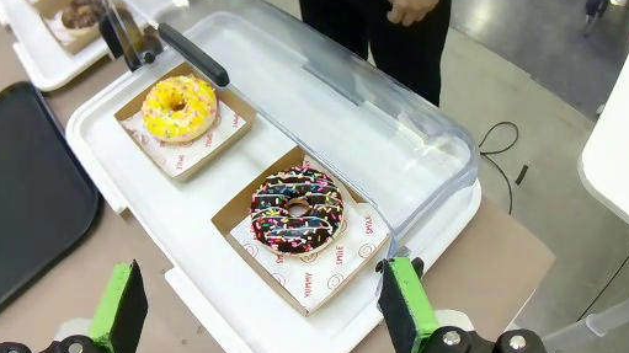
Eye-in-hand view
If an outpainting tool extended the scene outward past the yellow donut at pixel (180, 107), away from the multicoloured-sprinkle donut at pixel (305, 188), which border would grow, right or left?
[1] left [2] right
[1]
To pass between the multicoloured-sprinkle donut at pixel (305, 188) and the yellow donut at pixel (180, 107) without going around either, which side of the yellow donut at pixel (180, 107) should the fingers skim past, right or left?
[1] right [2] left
[1]
